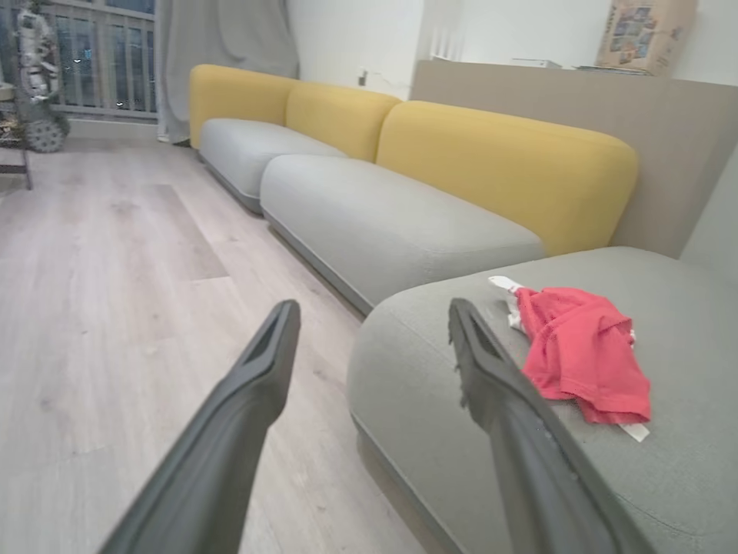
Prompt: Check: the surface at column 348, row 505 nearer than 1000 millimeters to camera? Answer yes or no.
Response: Yes

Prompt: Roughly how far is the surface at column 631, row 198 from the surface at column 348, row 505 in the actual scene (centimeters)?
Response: 127.6 centimeters

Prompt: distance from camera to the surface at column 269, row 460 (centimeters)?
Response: I'd say 72.5 centimeters.

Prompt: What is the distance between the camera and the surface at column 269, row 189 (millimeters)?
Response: Somewhere near 1642 millimeters.

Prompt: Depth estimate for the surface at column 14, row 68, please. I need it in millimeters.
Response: Roughly 2371 millimeters from the viewpoint.

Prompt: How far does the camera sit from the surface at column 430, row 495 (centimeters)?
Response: Depth: 55.1 centimeters.

